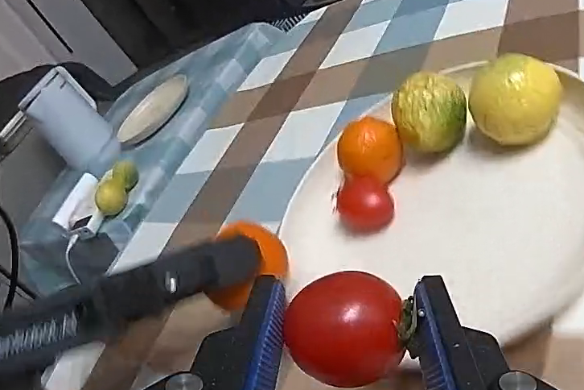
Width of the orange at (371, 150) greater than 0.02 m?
Yes
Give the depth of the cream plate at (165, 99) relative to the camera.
103.3 cm
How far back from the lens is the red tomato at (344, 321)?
11.4 cm
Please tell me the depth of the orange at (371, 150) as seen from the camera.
29.3 cm
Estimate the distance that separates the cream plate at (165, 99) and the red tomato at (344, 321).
102.2 cm
